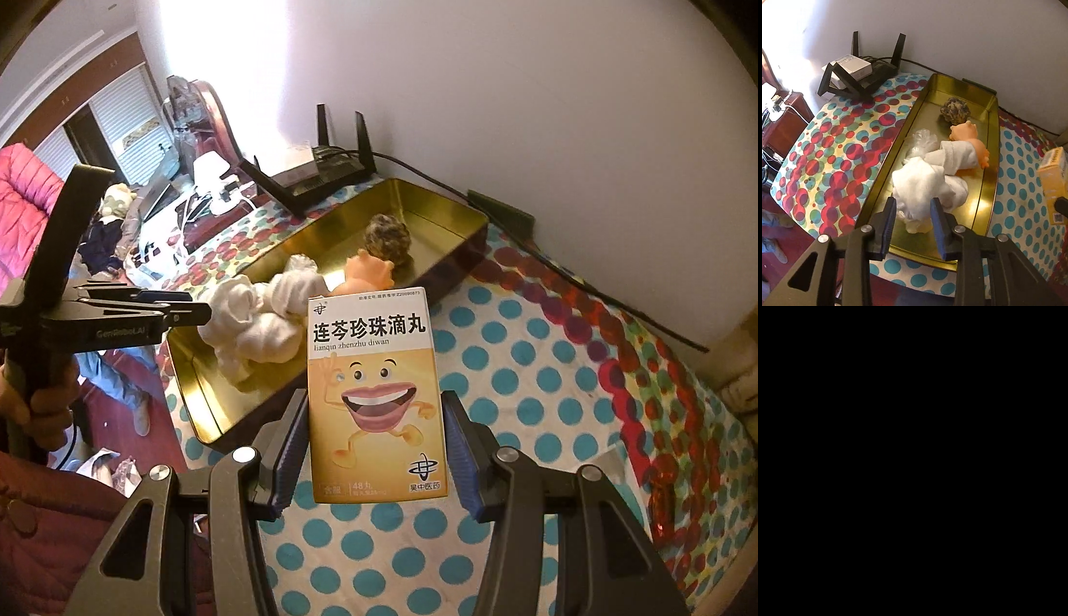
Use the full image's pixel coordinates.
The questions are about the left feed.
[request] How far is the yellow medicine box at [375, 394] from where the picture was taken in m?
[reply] 0.103
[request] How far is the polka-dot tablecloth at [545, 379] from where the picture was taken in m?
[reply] 0.223
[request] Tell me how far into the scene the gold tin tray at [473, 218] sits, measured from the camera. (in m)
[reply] 0.323
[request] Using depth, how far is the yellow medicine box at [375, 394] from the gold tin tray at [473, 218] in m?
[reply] 0.279
